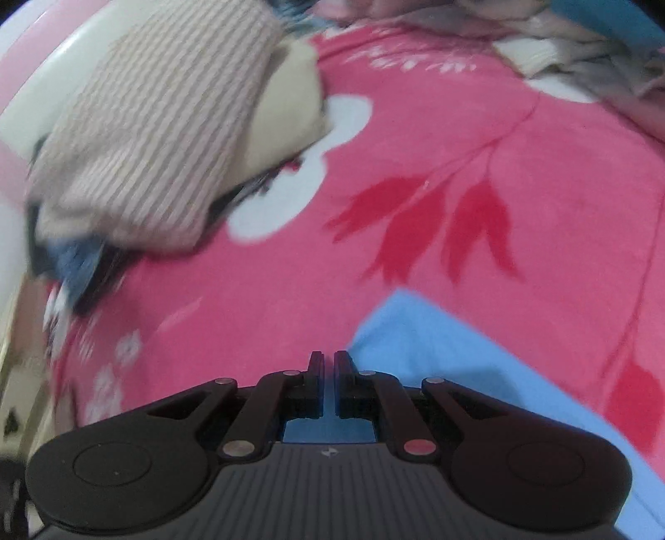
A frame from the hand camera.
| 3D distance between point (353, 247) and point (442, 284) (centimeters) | 6 |
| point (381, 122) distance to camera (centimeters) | 24 |
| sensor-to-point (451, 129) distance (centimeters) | 20 |
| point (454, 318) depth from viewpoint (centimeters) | 15 |
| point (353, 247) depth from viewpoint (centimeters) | 19 |
